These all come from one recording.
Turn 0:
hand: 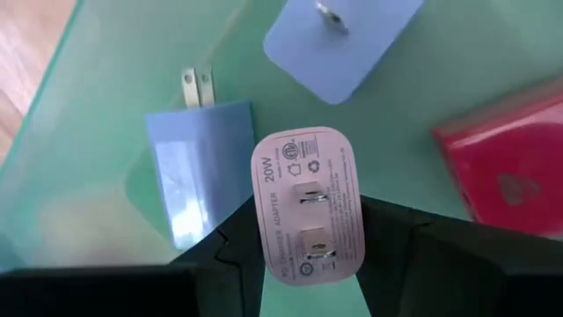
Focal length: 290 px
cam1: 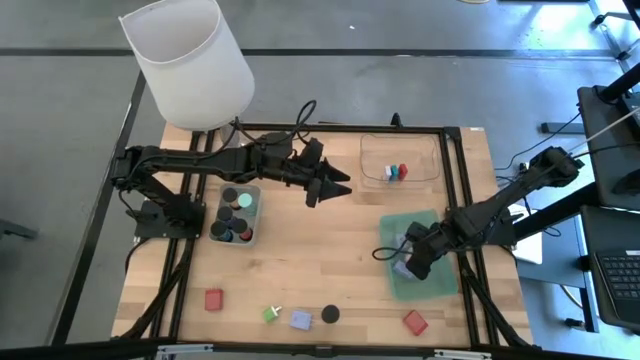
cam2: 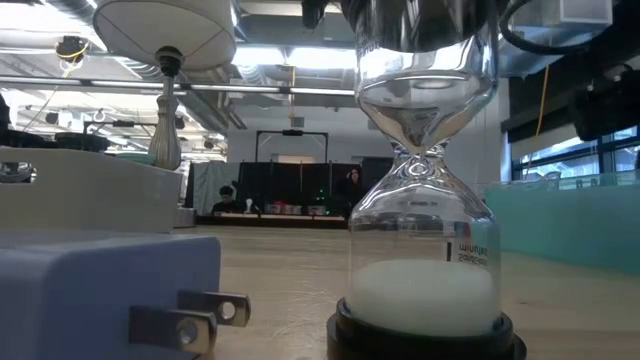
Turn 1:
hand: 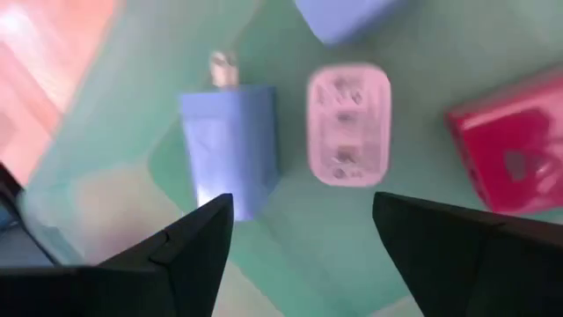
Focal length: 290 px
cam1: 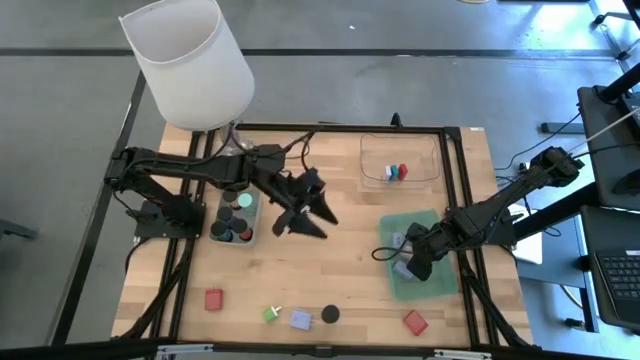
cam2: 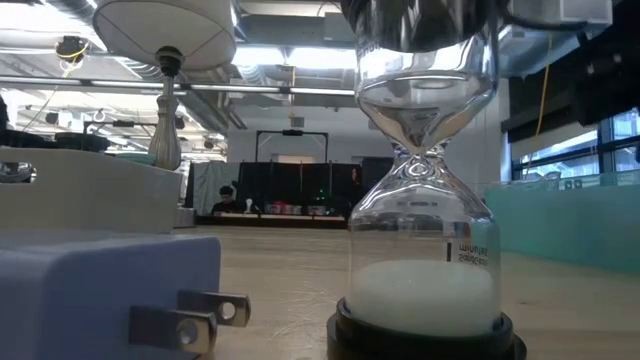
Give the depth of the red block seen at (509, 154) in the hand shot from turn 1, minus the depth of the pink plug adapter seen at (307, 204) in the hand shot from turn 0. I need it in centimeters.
2.1cm
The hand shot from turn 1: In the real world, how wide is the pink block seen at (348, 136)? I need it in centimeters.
2.8cm
